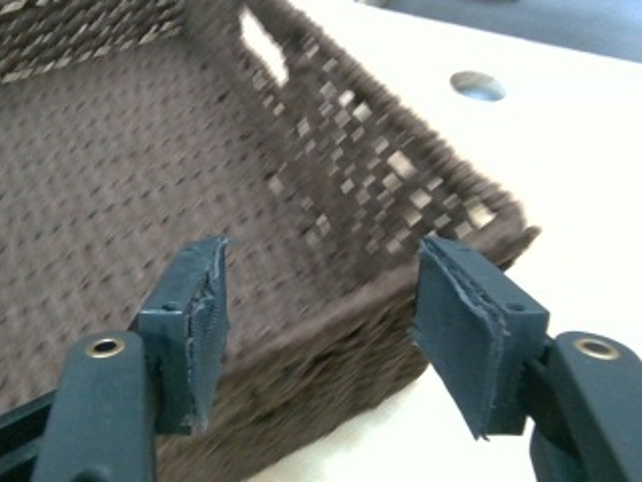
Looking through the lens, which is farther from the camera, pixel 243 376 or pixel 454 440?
pixel 454 440

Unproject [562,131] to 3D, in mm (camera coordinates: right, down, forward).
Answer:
(179, -82, 338)

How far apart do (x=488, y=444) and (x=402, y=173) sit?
0.130 m

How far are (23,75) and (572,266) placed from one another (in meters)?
0.431

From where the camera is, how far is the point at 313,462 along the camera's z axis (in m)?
0.197

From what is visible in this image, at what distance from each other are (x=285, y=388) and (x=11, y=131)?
0.996 feet

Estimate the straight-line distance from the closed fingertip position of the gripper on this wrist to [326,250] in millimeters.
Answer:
142

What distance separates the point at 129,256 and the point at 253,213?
7.8 centimetres

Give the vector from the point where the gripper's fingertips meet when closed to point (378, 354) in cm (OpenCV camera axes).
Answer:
(2.2, 3.6, 5.4)

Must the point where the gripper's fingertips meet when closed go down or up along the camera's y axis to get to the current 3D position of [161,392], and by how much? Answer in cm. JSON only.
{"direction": "down", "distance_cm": 2.0}

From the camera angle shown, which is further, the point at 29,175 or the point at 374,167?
the point at 29,175

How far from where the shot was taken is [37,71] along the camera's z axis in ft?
1.136

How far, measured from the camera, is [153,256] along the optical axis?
0.249 m

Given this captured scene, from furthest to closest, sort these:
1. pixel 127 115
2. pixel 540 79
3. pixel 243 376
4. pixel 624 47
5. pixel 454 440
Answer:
pixel 624 47, pixel 540 79, pixel 127 115, pixel 454 440, pixel 243 376

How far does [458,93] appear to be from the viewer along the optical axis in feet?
1.200

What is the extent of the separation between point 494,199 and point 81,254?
0.734ft

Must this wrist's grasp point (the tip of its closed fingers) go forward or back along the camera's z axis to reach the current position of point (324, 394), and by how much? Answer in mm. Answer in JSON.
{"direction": "forward", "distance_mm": 55}

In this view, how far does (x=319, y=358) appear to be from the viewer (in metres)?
0.144

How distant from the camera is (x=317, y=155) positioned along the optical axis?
0.257m

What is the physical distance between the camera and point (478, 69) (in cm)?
38.7

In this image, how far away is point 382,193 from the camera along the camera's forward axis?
21.7cm

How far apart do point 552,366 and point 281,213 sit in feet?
0.699

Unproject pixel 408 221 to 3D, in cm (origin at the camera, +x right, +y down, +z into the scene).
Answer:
(4.0, -0.9, 20.5)

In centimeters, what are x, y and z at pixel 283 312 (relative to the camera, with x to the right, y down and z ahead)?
(-2.0, 3.8, 23.2)

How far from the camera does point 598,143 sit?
0.331 meters

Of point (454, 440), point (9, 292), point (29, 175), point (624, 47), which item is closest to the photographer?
point (454, 440)

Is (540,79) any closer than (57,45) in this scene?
No
